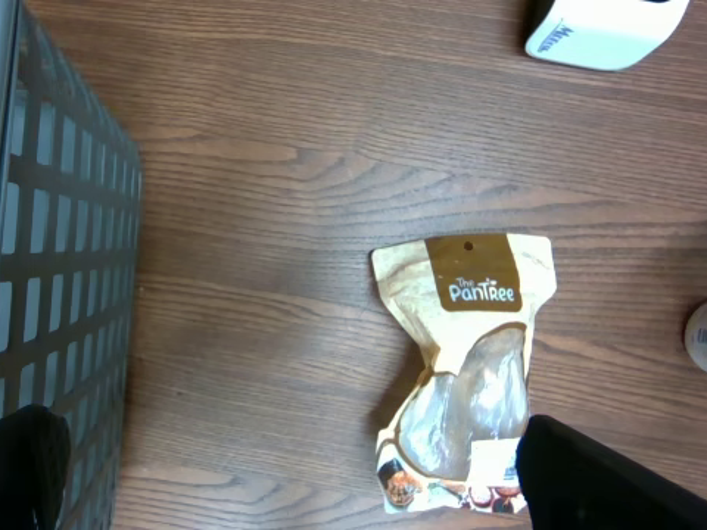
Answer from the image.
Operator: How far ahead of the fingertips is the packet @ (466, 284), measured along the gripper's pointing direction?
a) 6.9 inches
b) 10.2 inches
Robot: b) 10.2 inches
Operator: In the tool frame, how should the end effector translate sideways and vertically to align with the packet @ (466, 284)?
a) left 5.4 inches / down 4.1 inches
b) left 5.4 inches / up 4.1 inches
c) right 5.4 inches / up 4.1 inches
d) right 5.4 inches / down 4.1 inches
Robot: d) right 5.4 inches / down 4.1 inches
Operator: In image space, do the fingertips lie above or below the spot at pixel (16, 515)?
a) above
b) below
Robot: a) above
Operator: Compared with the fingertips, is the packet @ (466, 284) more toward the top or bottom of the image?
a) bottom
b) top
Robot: b) top
